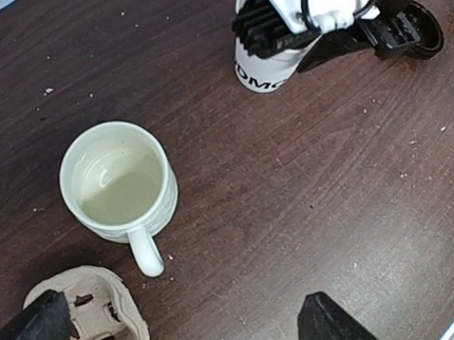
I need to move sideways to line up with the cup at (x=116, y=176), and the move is 7.0 centimeters left.
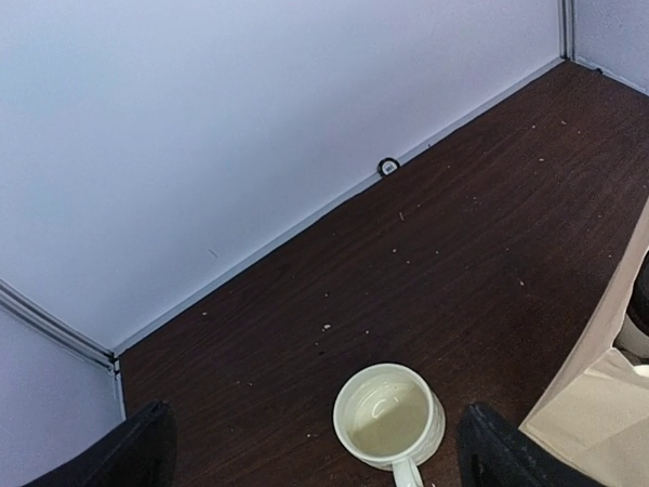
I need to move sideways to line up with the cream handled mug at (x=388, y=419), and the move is 7.5 centimeters right.
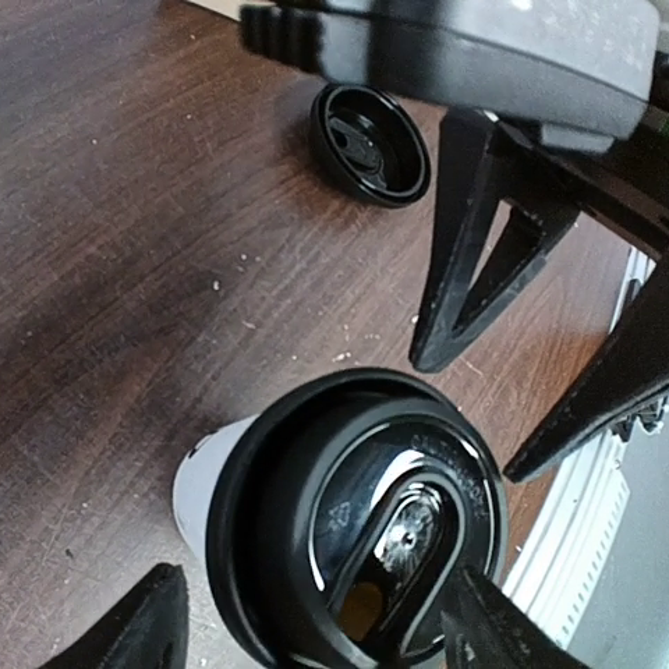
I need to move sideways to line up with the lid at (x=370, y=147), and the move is 3.3 centimeters right.
